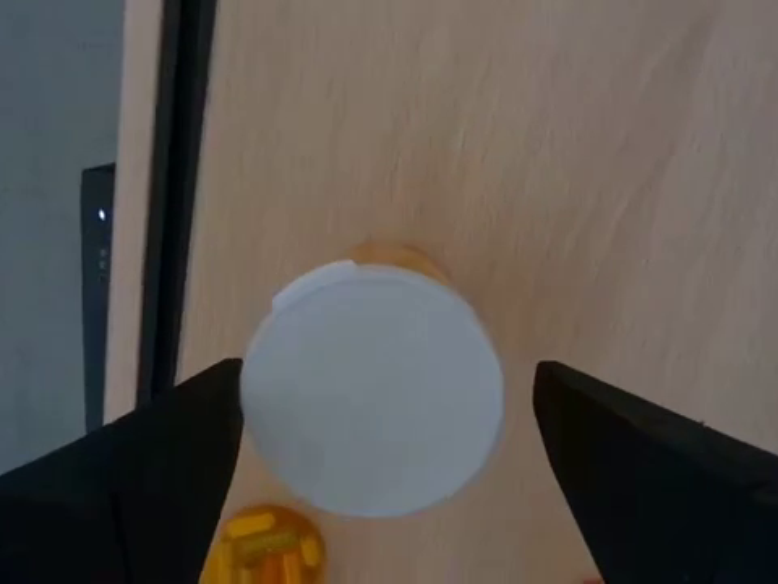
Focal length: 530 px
Query: In a straight line, how far is the white-capped medicine bottle from the fingertips, in cm? No need to be exact. Write numbers in words.
Result: Three centimetres
